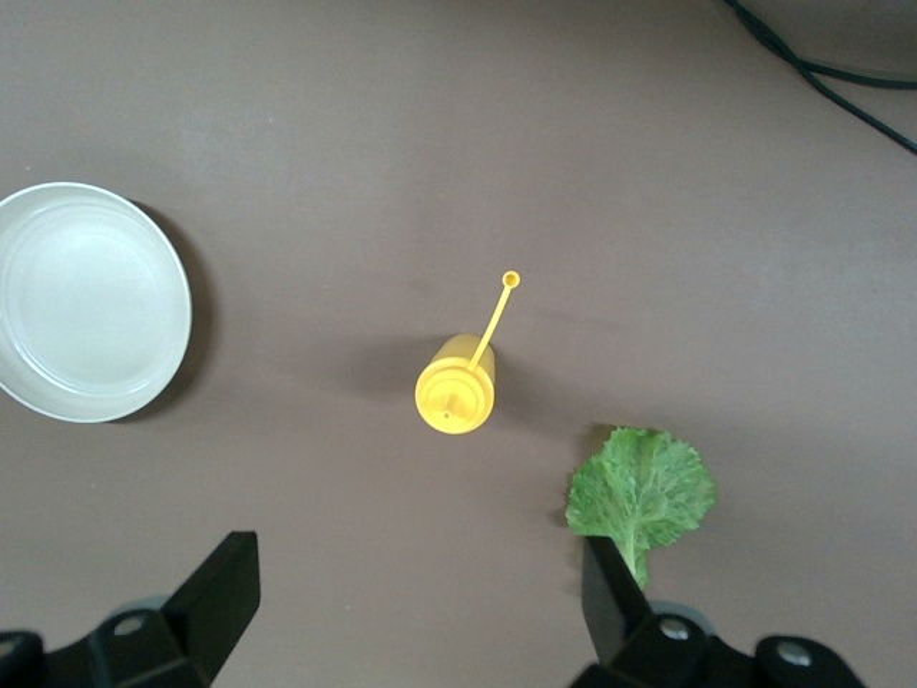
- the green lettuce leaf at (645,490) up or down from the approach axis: down
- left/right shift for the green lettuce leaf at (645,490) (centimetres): right 17
